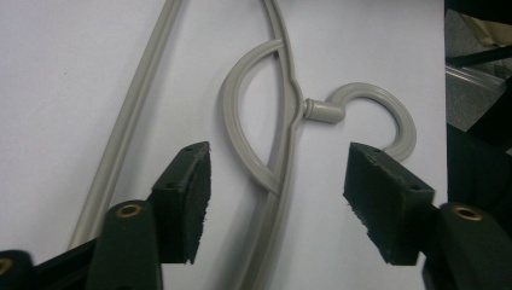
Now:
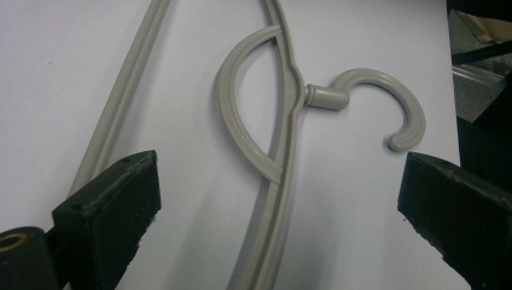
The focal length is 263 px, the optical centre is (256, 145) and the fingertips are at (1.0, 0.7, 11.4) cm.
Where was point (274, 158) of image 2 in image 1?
[273, 170]
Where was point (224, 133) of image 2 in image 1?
[226, 144]
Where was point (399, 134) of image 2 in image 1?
[390, 147]
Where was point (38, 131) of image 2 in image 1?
[55, 139]
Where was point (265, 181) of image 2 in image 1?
[264, 191]
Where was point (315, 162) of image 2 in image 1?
[311, 173]
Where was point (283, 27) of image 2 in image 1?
[285, 40]
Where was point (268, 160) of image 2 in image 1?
[267, 171]
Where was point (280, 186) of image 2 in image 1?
[278, 196]
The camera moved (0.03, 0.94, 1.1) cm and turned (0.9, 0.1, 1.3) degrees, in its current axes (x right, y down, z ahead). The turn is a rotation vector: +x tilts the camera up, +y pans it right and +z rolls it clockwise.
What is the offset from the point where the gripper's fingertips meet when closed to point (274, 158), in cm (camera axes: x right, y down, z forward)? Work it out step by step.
Match in image 1: (273, 170)
Lens distortion: small
With the camera's turn undone = (273, 170) rotated by (-0.9, -0.1, -1.3) degrees = (273, 174)
Shift in y = 174 - 158 = 16 px
Pixels from centre = 174 - 145 = 29 px
Depth = (focal length * move down - pixels from centre * move ahead) / shift = (263 * 0.94 - 29 * 1.1) / 16 = (247.22 - 31.9) / 16 = 215.32 / 16 = 13.5 cm
Right of the camera = (x - centre x) * depth / focal length = (274 - 256) * 13.5 / 263 = 0.9 cm
Down from the camera = (y - centre y) * depth / focal length = (158 - 145) * 13.5 / 263 = 0.7 cm
From the fingertips = (right, down, depth) - fingertips = (0.9, 0.7, 13.5) - (1.0, 0.7, 11.4) = (-0.1, 0.0, 2.1) cm
Is that point where the fingertips would close? no
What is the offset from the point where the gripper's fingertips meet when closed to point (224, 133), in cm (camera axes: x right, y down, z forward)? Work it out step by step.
Match in image 1: (226, 144)
Lens distortion: small
With the camera's turn undone = (226, 144) rotated by (-0.9, -0.1, -1.3) degrees = (226, 149)
Shift in y = 149 - 133 = 16 px
Pixels from centre = 149 - 145 = 4 px
Depth = (focal length * move down - pixels from centre * move ahead) / shift = (263 * 0.94 - 4 * 1.1) / 16 = (247.22 - 4.4) / 16 = 242.82 / 16 = 15.2 cm
Right of the camera = (x - centre x) * depth / focal length = (224 - 256) * 15.2 / 263 = -1.8 cm
Down from the camera = (y - centre y) * depth / focal length = (133 - 145) * 15.2 / 263 = -0.7 cm
From the fingertips = (right, down, depth) - fingertips = (-1.8, -0.7, 15.2) - (1.0, 0.7, 11.4) = (-2.8, -1.4, 3.8) cm
Is that point where the fingertips would close? no
